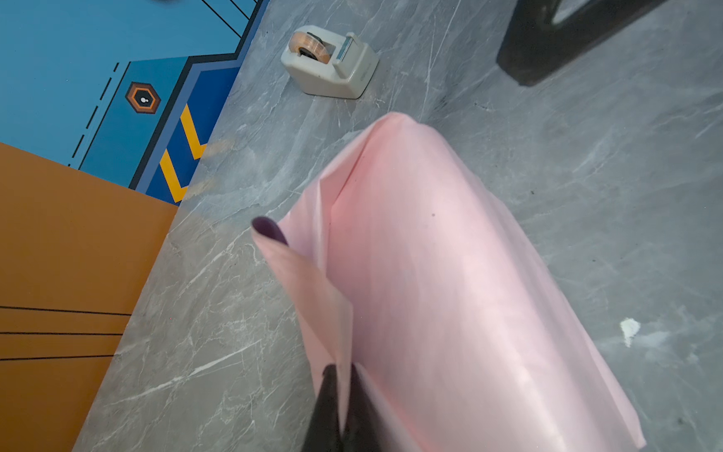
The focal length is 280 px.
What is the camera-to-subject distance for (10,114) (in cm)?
32.1

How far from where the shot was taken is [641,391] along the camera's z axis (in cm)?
15.5

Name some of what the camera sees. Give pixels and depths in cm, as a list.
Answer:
- small white scrap (629, 328): 16.3 cm
- beige tape dispenser (327, 63): 31.5 cm

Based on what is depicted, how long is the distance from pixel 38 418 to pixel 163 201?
371mm

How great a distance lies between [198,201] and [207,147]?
0.103 metres

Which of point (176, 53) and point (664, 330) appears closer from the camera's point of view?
point (664, 330)

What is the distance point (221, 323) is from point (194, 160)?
31.3 cm

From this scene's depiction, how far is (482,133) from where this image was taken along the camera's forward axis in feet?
0.769

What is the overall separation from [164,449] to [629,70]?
556mm

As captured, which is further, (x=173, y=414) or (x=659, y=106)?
(x=173, y=414)

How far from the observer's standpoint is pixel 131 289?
0.470 m

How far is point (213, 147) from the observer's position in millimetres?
478

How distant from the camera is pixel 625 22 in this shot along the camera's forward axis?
0.240ft

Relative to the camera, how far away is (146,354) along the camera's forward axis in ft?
1.328

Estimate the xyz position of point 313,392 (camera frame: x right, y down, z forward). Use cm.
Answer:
(-4.3, 13.7, 24.6)

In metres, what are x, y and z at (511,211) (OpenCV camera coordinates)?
(0.106, -0.010, 0.207)

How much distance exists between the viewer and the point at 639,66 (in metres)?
0.194

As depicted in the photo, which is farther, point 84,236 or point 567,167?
point 84,236
